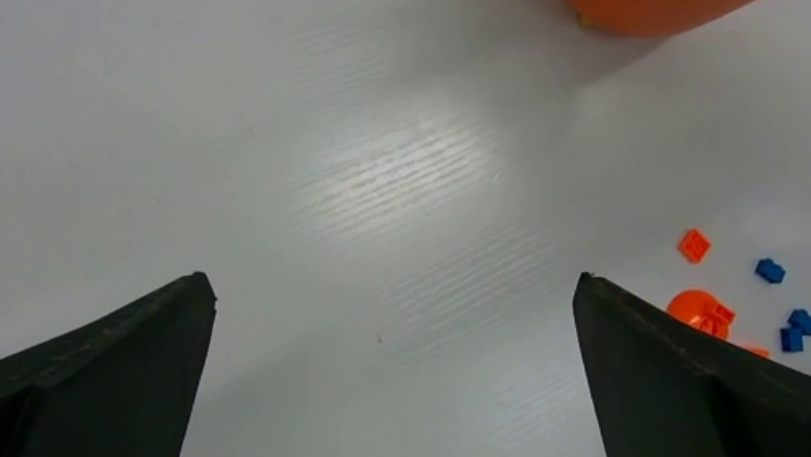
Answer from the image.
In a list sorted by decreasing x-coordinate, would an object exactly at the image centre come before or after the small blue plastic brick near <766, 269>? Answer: After.
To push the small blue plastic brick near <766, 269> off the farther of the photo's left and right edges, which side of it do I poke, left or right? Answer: Right.
